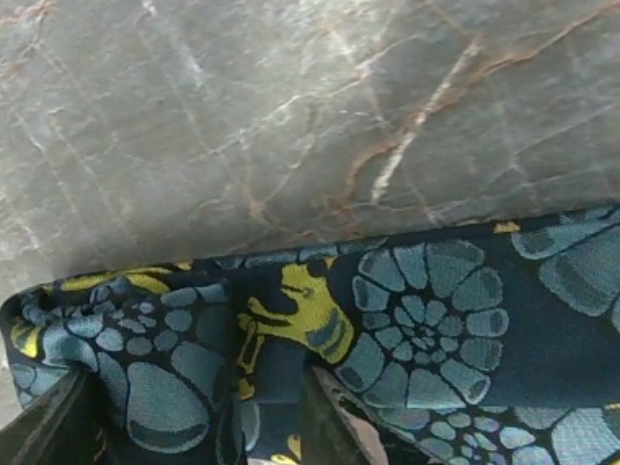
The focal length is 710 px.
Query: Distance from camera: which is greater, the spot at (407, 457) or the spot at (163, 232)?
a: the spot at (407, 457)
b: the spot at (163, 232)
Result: b
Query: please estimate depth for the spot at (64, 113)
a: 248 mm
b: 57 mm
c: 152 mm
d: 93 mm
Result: c
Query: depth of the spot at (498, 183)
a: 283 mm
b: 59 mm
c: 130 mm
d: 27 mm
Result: c
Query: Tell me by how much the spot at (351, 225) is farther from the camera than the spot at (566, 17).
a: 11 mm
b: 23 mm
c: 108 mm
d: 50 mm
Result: b
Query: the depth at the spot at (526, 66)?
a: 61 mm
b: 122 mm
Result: b
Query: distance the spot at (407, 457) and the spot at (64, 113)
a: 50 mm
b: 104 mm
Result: b
